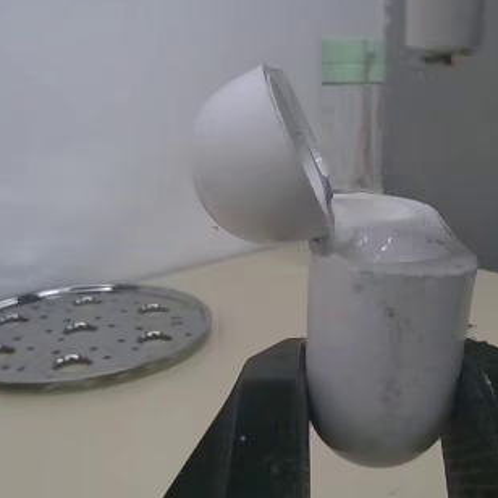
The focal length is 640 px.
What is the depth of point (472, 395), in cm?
7.9
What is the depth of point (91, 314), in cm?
55.6
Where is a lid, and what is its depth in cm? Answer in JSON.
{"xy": [259, 165], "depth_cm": 7.2}
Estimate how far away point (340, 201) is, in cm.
8.4
